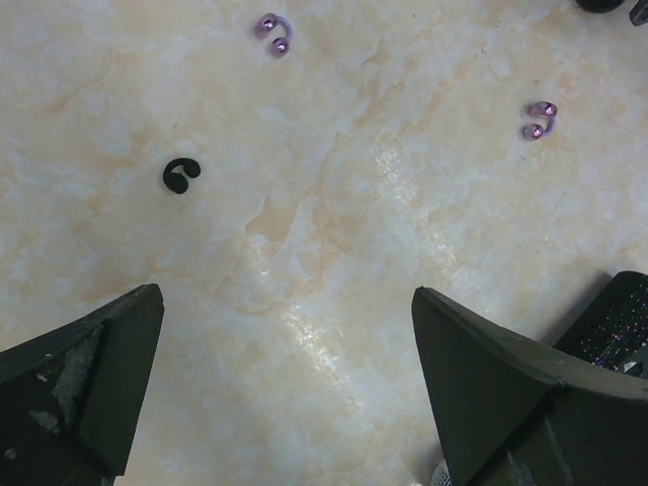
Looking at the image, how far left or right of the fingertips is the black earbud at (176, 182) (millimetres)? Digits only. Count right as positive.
-75

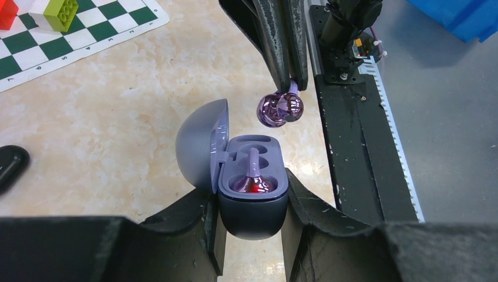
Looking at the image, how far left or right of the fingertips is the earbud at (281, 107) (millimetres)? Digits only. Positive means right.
+13

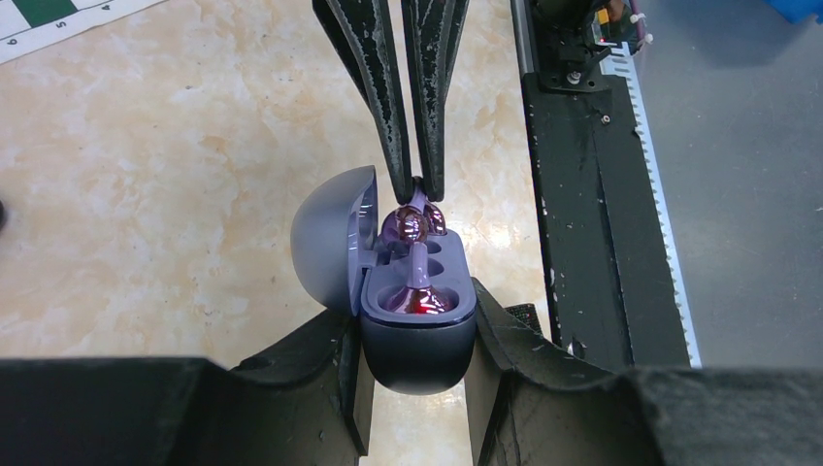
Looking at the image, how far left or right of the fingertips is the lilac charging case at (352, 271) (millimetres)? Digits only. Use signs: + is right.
-14

